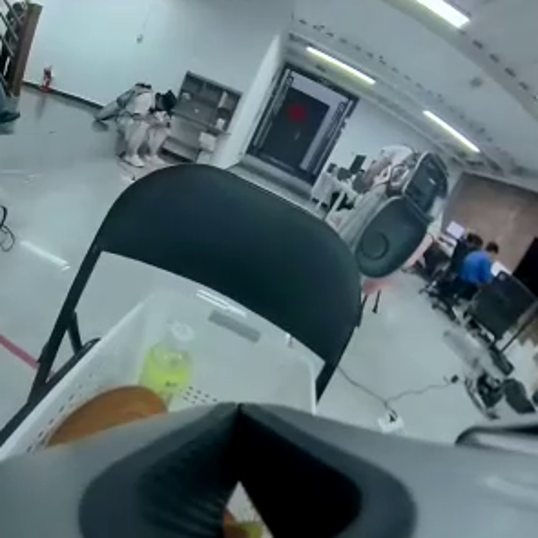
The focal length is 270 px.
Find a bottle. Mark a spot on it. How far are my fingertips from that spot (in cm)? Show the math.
Where the fingertips would meet: pixel (252, 393), depth: about 11.0 cm
Bottle: pixel (170, 360), depth: about 32.0 cm
Forward = object depth - fingertip depth = 32.0 - 11.0 = 21.0 cm
Right of the fingertips: about -8.4 cm
Down from the fingertips: about 6.0 cm
Straight-line distance = sqrt(forward^2 + right^2 + down^2) = sqrt(21.0^2 + (-8.4)^2 + 6.0^2) = 23.4 cm
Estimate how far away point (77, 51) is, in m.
3.415
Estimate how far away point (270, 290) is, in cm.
42.2
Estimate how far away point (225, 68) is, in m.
3.338
